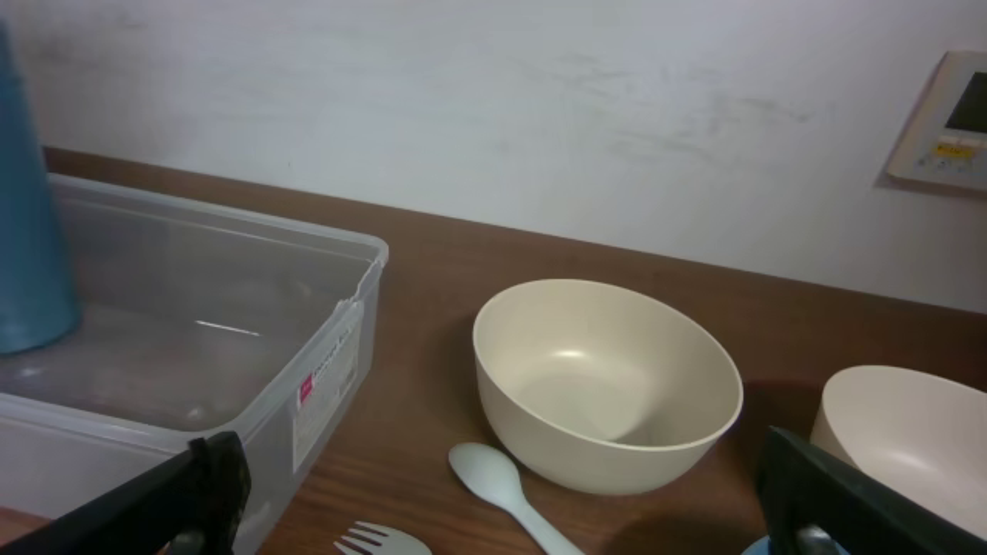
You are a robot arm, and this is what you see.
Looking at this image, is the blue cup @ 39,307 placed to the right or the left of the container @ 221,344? Left.
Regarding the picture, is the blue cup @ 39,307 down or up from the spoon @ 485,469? Up.
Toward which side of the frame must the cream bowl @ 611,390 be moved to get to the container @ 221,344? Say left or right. Left.
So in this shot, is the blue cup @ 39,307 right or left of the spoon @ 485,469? Left.
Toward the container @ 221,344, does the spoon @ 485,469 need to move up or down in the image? Up.
